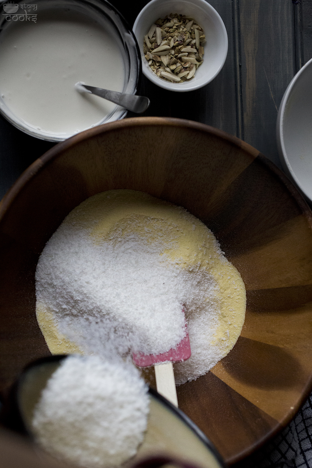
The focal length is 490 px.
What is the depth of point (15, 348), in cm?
41.8
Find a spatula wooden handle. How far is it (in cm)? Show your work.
Pixel: (166, 382)
Edges: (161, 363), (175, 405)
Span in the image = √((175 − 161)² + (405 − 363)²) = 44 px
True span ≈ 3.7 cm
Distance = focal length × true span / span in the image = 490 × 3.7 / 44 = 41.2 cm
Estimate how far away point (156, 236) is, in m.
0.456
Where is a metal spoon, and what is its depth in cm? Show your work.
Pixel: (117, 97)
Edges: (75, 85), (148, 106)
Span in the image = √((148 − 75)² + (106 − 85)²) = 76 px
True span ≈ 6.5 cm
Distance = focal length × true span / span in the image = 490 × 6.5 / 76 = 41.9 cm
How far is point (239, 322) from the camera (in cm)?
46.2
